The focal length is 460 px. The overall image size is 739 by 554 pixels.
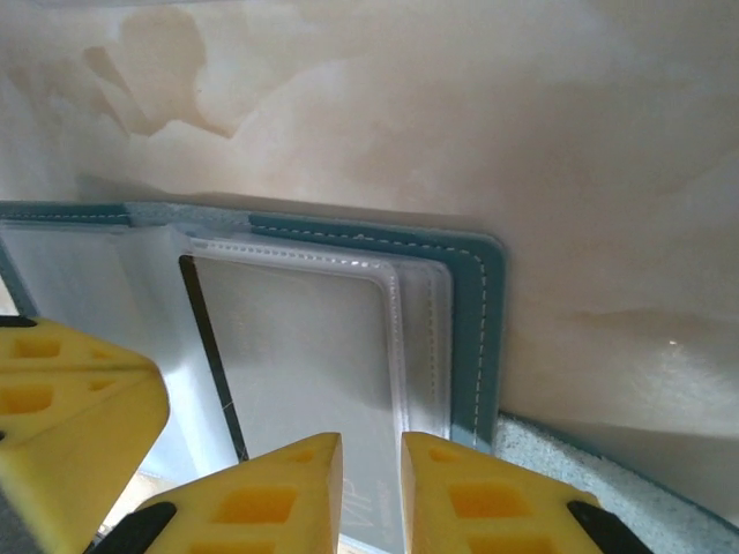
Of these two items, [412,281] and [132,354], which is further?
[132,354]

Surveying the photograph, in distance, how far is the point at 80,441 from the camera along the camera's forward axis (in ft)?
0.302

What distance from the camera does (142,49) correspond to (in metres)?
0.100

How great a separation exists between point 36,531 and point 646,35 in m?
0.132

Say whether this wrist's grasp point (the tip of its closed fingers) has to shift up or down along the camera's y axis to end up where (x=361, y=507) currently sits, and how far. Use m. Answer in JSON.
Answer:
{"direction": "down", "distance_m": 0.028}

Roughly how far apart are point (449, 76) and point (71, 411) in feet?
0.317

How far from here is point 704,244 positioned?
0.222 ft

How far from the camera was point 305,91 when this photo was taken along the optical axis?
0.087 metres

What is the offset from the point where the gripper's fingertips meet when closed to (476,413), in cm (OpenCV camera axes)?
(2.3, -0.6, 0.7)

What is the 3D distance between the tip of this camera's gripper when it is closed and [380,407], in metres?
0.015

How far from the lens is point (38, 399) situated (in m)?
0.098

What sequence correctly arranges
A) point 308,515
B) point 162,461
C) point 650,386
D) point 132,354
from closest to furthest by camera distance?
1. point 308,515
2. point 650,386
3. point 132,354
4. point 162,461

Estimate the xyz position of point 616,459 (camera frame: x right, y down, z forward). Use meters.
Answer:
(0.050, 0.036, 0.092)

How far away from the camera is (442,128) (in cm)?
7.8

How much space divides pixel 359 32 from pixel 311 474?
0.242ft

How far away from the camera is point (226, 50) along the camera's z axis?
0.091 m

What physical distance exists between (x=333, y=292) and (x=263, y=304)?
0.062ft

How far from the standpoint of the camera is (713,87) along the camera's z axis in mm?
59

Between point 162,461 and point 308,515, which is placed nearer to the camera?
point 308,515

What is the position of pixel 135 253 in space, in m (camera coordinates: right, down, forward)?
(-0.061, -0.007, 0.117)

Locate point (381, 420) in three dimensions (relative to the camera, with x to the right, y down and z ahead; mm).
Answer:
(3, 33, 109)

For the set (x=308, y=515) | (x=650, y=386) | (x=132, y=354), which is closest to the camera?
(x=308, y=515)

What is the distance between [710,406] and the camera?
0.256 feet

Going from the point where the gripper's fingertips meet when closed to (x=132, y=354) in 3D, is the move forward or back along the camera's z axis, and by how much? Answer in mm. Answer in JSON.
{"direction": "forward", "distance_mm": 21}

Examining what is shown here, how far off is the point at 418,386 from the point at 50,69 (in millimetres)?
124
